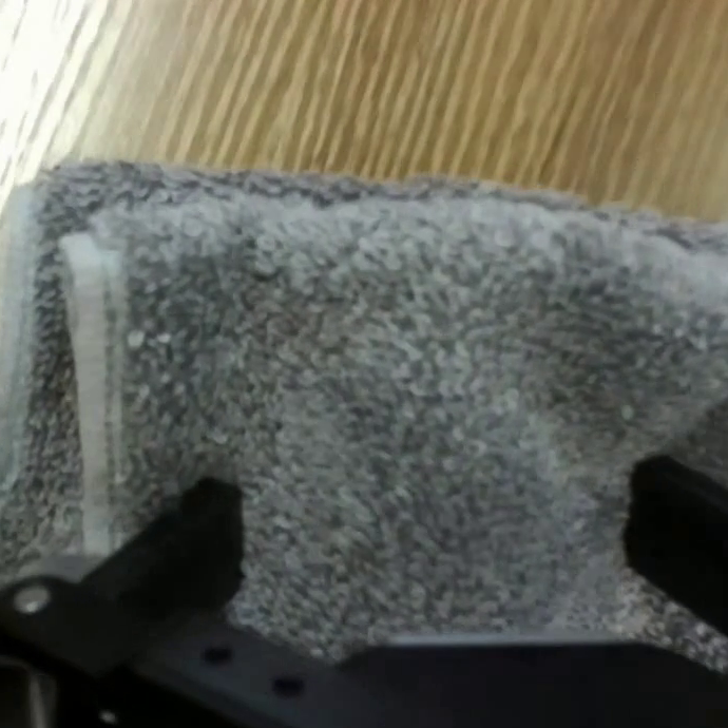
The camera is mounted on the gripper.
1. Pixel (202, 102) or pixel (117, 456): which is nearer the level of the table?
pixel (202, 102)
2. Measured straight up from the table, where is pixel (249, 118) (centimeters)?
0.0
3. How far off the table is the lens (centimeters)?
15.4
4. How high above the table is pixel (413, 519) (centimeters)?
1.5
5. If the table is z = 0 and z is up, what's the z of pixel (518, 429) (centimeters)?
1.6
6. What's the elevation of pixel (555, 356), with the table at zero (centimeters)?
1.9
